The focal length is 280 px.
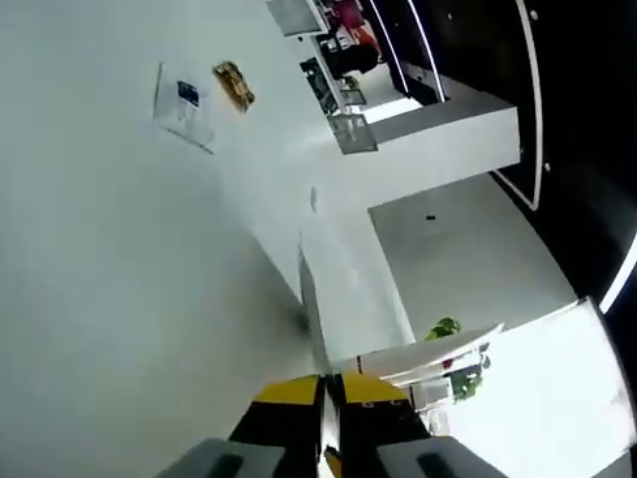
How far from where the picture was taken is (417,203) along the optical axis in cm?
371.3

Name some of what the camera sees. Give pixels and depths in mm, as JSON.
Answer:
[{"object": "small green plant", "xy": [442, 326], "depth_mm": 975}, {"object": "white ledge", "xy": [442, 145], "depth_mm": 2563}]

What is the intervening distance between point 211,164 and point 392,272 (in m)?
3.060

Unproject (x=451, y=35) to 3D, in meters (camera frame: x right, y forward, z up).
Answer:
(1.993, 3.025, 3.178)

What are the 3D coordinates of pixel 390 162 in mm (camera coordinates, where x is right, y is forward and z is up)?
(741, 2738, 807)

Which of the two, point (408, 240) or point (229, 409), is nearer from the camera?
point (229, 409)

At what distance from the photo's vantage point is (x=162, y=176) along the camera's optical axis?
5.52 inches

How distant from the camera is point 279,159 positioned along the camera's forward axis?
33.4 cm

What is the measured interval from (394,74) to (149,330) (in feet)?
22.874

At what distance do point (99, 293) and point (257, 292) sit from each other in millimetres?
125

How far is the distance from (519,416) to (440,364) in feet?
8.021

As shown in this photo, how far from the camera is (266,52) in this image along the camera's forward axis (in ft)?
1.437

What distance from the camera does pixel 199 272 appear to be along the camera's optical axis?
0.493 feet

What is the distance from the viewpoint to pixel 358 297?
1.629 ft

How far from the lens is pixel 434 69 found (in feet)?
13.589

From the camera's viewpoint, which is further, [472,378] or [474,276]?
[474,276]

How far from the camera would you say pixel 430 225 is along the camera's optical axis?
3.357 m

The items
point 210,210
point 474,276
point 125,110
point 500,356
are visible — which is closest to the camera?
point 125,110
